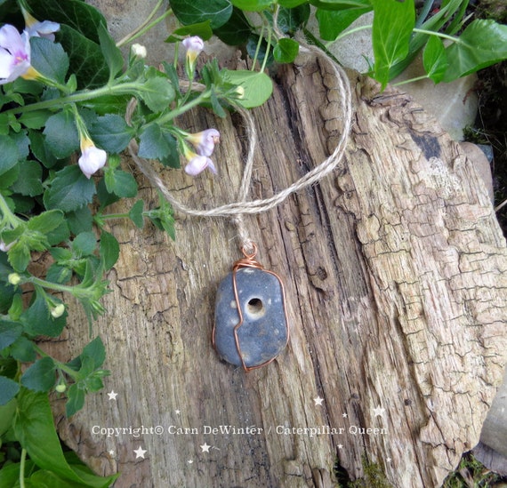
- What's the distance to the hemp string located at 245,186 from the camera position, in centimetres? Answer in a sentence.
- Relative to the camera, the hemp string located at 245,186 sits at a depth of 30cm.
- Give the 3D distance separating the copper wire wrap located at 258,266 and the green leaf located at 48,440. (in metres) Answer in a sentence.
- The distance from the copper wire wrap located at 258,266 to the green leaf located at 48,440 is 0.10m.
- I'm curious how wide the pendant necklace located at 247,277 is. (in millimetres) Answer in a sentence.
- A grasp on the pendant necklace located at 247,277 requires a jaw opening of about 73mm.
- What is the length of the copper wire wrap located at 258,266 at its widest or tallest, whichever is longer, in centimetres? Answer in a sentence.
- The actual length of the copper wire wrap located at 258,266 is close to 5cm.
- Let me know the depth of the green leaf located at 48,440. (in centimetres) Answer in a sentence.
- Along the camera's viewing axis, the green leaf located at 48,440 is 27cm out.
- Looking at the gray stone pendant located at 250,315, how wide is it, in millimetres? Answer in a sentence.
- The gray stone pendant located at 250,315 is approximately 28mm in width.
